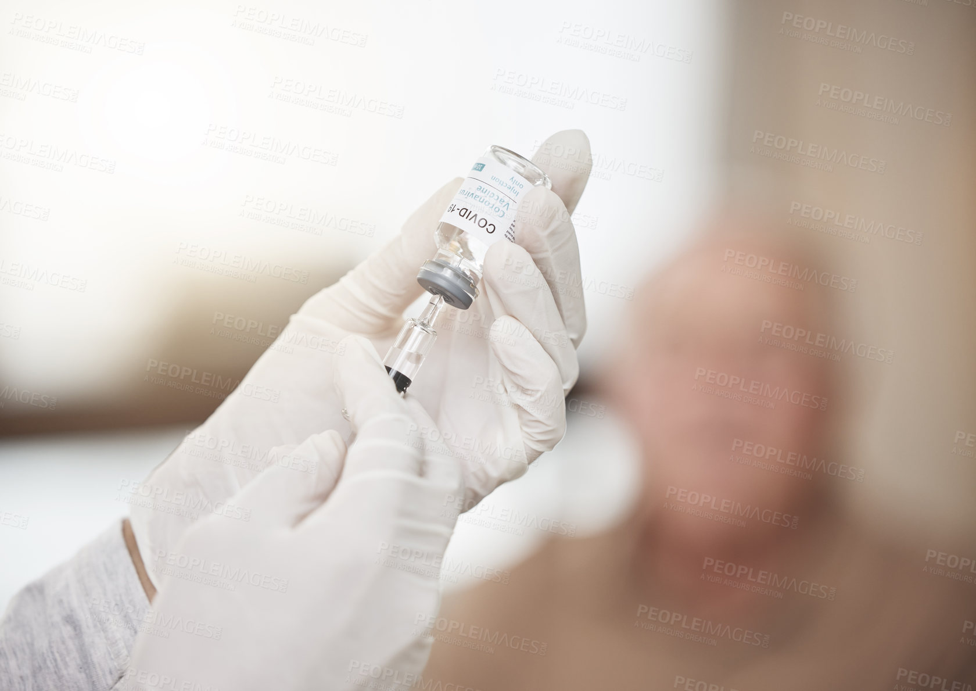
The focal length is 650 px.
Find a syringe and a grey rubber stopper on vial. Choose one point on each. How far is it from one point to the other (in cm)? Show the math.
Syringe: at (413, 344), depth ≈ 20.2 cm
Grey rubber stopper on vial: at (447, 283), depth ≈ 18.5 cm
Gap in the image plane ≈ 2.1 cm
Depth gap = 20.2 - 18.5 = 1.7 cm
Distance = sqrt(gap in the image plane^2 + depth gap^2) = sqrt(2.1^2 + 1.7^2) = 2.7 cm
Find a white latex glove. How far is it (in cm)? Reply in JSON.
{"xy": [455, 383], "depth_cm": 22.6}
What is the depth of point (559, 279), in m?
0.215
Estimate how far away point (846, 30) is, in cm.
30.3
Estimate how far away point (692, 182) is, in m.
0.310
